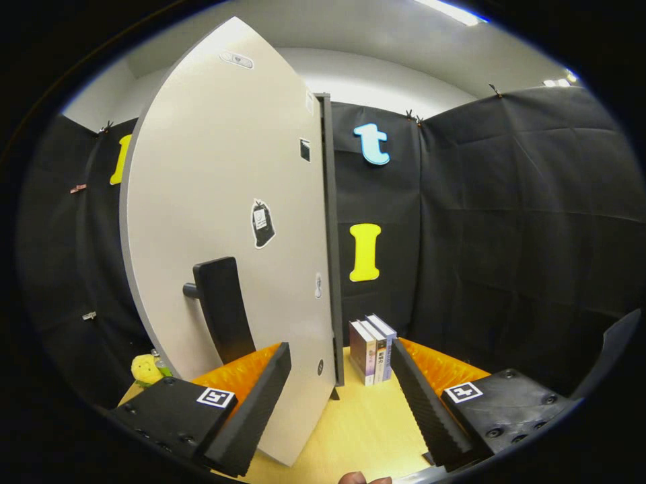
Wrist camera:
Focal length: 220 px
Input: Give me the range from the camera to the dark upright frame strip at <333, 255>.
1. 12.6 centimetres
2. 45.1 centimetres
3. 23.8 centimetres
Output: 2
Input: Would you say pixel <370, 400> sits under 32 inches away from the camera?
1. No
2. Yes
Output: 2
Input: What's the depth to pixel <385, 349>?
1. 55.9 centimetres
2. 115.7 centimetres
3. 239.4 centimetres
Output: 1
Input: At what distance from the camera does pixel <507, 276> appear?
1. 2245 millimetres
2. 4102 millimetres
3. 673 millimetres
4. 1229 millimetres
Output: 3
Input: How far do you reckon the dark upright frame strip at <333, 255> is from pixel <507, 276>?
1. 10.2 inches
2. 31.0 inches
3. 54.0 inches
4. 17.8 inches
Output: 2
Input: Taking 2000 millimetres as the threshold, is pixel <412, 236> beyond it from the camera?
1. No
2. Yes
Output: 1
